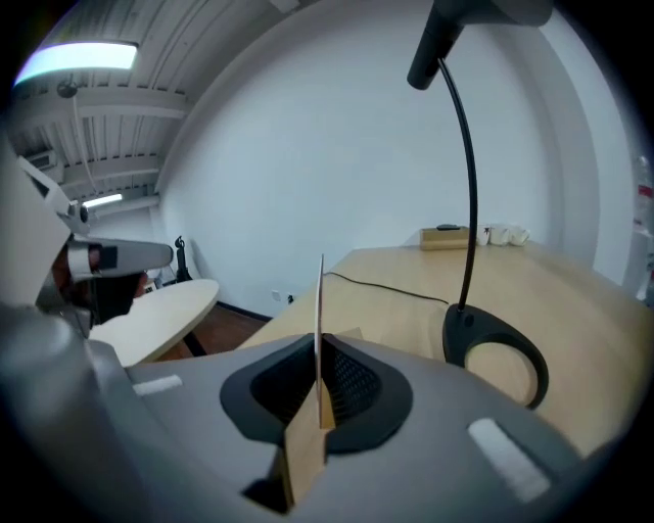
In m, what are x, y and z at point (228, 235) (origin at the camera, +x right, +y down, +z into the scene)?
(-0.949, -0.236, 1.403)

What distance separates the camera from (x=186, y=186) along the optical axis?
61.80 inches

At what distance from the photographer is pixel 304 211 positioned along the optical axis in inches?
37.13

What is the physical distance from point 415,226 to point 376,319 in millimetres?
585

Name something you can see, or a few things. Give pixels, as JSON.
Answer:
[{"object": "card stand", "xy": [319, 307]}]

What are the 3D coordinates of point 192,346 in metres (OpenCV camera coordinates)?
(-0.724, 0.489, 0.637)

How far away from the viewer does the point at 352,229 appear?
0.844 meters

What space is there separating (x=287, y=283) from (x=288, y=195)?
670 millimetres

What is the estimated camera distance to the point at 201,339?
1494 millimetres

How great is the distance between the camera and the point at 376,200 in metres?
0.737

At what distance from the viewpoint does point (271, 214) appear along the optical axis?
42.02 inches

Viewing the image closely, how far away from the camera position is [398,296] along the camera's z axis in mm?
368

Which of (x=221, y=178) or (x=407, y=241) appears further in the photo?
(x=221, y=178)

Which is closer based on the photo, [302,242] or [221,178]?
[302,242]

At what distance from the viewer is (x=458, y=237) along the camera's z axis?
534 mm

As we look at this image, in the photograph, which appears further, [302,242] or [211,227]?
[211,227]

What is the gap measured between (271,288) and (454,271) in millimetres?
1305

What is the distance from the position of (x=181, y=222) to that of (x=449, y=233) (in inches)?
125.67
